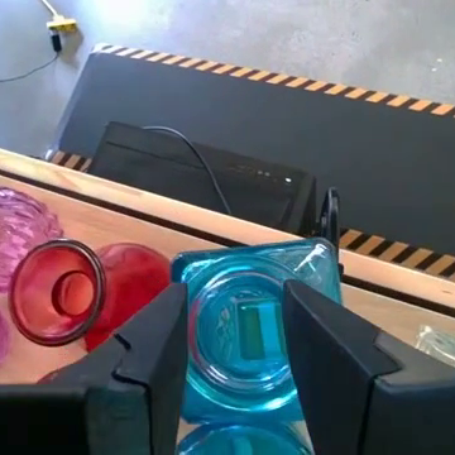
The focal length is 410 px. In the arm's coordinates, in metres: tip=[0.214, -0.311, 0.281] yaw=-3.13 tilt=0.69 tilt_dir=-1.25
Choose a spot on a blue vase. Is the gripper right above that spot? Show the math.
Blue vase: pixel (242, 389)
Spot straight below the gripper: (247, 304)
Gap right in the image ~ -0.002 m
Gap up in the image ~ -0.025 m
Image right, in the arm's axes = (cos(yaw), sin(yaw)) = (cos(-3.13), sin(-3.13)) = (-1.000, -0.012)
Image up, in the arm's axes = (-sin(yaw), cos(yaw)) = (0.012, -1.000)
Move = gap right * image right + gap up * image up = -0.002 * (-1.000, -0.012) + (-0.025) * (0.012, -1.000) = (0.002, 0.025) m
Goal = tip + move = (0.214, -0.311) + (0.002, 0.025) = (0.216, -0.286) m
Length of the move = sqrt(0.002**2 + 0.025**2) = 0.025 m
Lined up (within 0.02 m)? 0.025 >= 0.02, so no
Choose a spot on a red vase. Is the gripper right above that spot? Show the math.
Red vase: pixel (81, 290)
Spot straight below the gripper: (247, 304)
Gap right in the image ~ -0.079 m
Gap up in the image ~ 0.012 m
Image right, in the arm's axes = (cos(yaw), sin(yaw)) = (cos(-3.13), sin(-3.13)) = (-1.000, -0.012)
Image up, in the arm's axes = (-sin(yaw), cos(yaw)) = (0.012, -1.000)
Move = gap right * image right + gap up * image up = -0.079 * (-1.000, -0.012) + 0.012 * (0.012, -1.000) = (0.079, -0.011) m
Goal = tip + move = (0.214, -0.311) + (0.079, -0.011) = (0.293, -0.322) m
Length of the move = sqrt(0.079**2 + (-0.011)**2) = 0.080 m
Lined up (within 0.02 m)? 0.080 >= 0.02, so no
